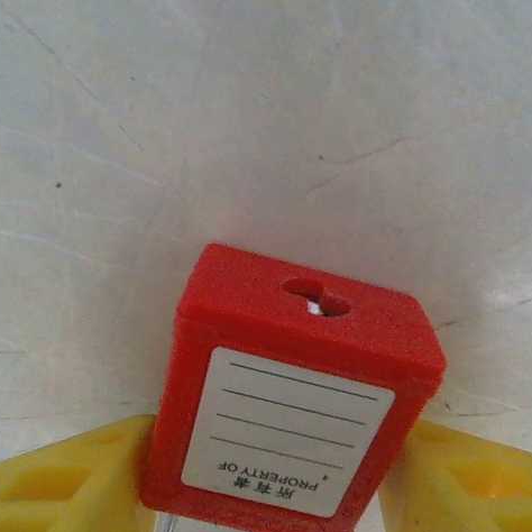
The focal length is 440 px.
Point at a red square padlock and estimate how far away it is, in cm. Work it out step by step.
Pixel: (304, 369)
Opposite edges: (169, 372), (407, 434)
Size in pixels = sqrt((407 - 169)**2 + (434 - 372)**2) = 246 px
True size ~ 3.7 cm
Depth = focal length * true size / size in pixels = 440 * 3.7 / 246 = 6.6 cm
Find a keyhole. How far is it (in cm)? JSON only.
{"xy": [319, 303], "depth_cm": 7.2}
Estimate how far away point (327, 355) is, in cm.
6.0
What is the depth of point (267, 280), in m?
0.069
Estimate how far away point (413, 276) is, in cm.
7.6
